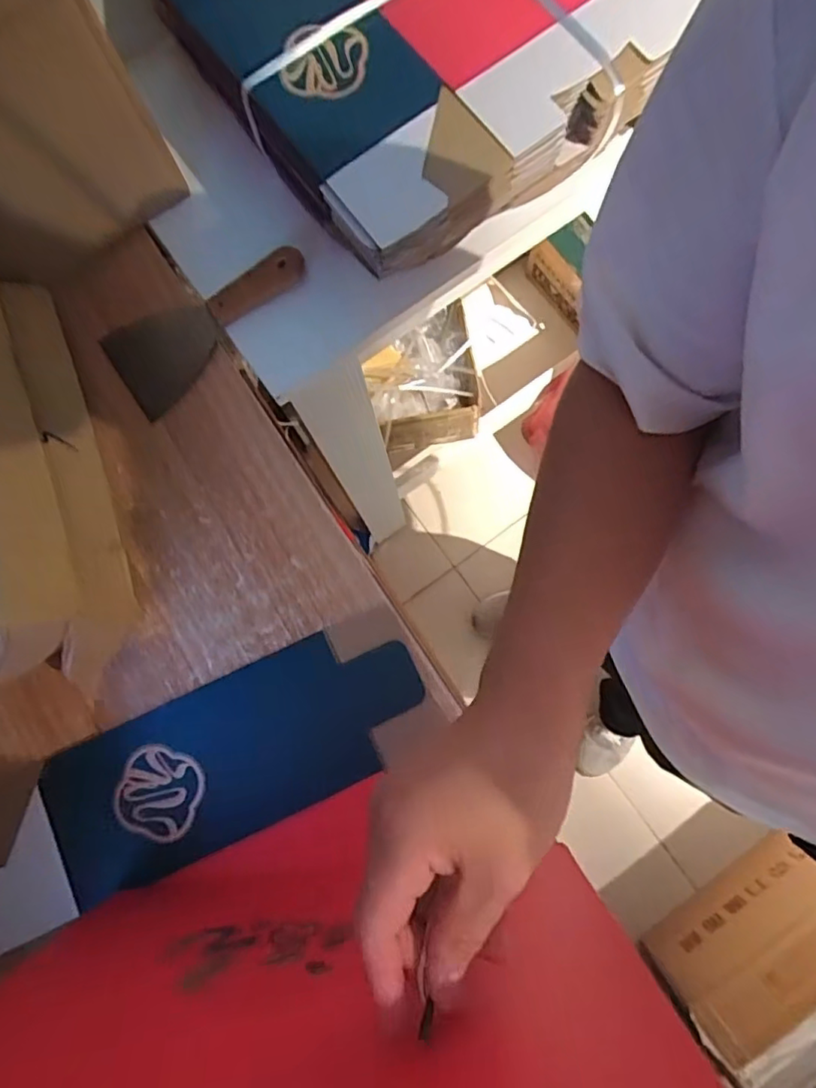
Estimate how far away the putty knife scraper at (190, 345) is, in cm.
51.5
